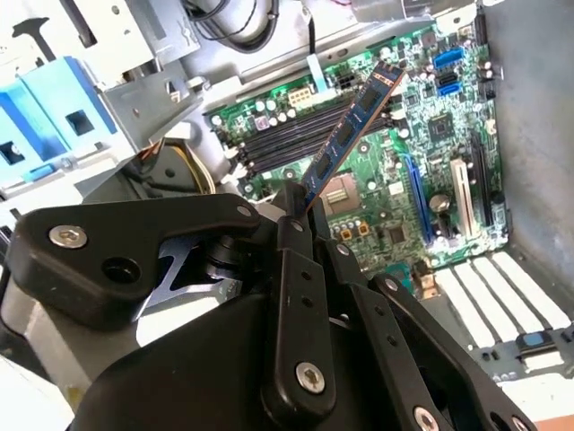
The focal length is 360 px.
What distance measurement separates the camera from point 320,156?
0.499ft

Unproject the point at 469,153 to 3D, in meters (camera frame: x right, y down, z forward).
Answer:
(0.174, -0.059, 0.334)

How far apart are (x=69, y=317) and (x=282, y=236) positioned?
6.1 centimetres

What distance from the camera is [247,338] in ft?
0.24

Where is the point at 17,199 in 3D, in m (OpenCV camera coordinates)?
(-0.151, -0.009, 0.197)

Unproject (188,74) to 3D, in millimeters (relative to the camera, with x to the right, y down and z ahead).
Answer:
(-87, -126, 316)

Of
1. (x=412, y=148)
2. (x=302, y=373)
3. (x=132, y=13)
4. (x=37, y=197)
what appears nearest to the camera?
(x=302, y=373)

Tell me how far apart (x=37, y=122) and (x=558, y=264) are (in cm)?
39.6

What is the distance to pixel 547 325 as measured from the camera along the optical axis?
29.7cm

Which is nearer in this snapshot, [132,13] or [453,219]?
[132,13]

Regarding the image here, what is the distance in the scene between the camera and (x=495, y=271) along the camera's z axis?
364 mm

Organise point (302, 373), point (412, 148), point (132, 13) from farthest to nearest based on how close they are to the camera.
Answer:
1. point (412, 148)
2. point (132, 13)
3. point (302, 373)

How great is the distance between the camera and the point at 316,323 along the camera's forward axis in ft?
0.25

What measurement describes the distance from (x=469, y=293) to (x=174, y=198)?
1.131 ft

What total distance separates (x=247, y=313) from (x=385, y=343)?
3.2 centimetres

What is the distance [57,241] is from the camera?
0.07 metres

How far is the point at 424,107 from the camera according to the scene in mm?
315

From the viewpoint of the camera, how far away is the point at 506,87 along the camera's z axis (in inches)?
11.34

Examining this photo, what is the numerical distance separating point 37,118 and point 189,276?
0.14 m

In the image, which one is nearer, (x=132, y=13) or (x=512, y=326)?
(x=132, y=13)

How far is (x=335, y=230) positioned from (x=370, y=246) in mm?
47

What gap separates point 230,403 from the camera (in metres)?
0.06

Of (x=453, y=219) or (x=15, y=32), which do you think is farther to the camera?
(x=453, y=219)
